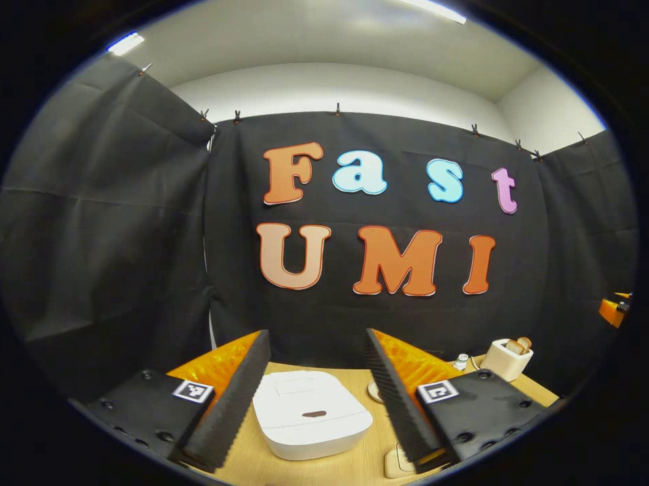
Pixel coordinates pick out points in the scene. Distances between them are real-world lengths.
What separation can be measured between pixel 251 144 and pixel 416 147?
0.779m

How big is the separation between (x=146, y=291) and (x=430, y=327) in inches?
44.39

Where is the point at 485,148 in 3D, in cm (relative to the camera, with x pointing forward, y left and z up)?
(77.4, -83.2, 55.7)

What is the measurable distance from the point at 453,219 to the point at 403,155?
14.81 inches

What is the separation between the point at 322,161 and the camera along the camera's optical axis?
0.877m

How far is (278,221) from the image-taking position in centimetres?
89.1

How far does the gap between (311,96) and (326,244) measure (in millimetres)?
956

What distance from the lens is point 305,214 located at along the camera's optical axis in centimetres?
87.4

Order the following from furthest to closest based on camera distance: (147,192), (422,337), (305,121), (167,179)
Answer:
(305,121) > (422,337) > (167,179) > (147,192)

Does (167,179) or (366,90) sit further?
(366,90)

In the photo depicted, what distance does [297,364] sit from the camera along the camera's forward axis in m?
0.863

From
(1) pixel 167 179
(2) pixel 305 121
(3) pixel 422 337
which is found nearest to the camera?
(1) pixel 167 179

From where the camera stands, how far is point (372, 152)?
2.800 ft

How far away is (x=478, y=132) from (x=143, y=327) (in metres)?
1.857

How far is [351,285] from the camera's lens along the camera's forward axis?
2.732 ft

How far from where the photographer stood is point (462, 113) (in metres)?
0.900

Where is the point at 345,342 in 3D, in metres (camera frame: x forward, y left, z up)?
(0.830, -0.091, -0.482)

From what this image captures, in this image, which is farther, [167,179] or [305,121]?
[305,121]

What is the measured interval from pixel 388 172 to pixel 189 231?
899 millimetres

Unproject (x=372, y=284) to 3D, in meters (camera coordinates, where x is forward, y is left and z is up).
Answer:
(0.824, -0.189, -0.186)

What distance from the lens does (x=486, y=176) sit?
0.773m

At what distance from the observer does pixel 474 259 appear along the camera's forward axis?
0.776 metres

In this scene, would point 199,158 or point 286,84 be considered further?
point 286,84
